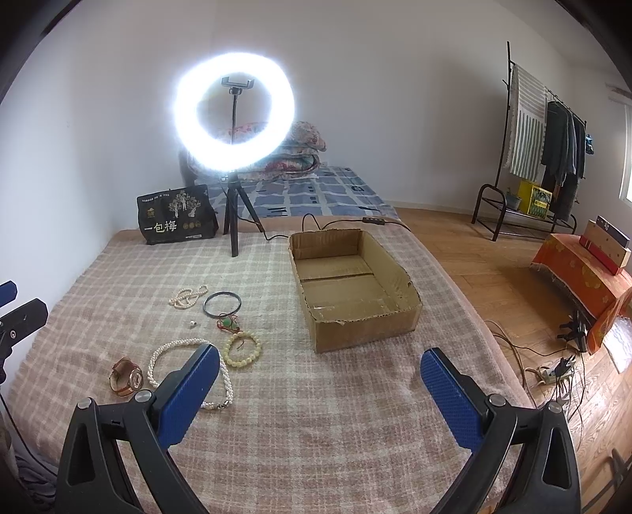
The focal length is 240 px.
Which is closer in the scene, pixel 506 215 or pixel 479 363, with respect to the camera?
pixel 479 363

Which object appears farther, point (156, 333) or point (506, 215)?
point (506, 215)

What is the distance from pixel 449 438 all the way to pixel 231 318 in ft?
1.194

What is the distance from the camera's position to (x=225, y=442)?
21.4cm

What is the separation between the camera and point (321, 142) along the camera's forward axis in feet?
3.710

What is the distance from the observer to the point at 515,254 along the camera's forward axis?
1.341 metres

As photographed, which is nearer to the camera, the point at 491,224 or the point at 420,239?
the point at 420,239

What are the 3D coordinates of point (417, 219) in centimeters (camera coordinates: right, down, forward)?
(75.0, -41.5, 169.4)

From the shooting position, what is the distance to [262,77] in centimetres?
36.2

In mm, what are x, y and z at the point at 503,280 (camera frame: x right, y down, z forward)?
(1028, 34, 1067)

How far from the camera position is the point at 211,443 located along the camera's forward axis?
0.210 meters

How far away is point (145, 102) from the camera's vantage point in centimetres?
62.8

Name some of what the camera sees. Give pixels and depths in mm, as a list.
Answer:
- empty cardboard box [355,285]: 455 mm

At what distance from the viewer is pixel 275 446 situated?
0.218m

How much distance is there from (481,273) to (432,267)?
895 millimetres

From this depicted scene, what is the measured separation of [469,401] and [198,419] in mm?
292

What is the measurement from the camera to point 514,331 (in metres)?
0.764

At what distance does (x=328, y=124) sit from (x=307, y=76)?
0.400m
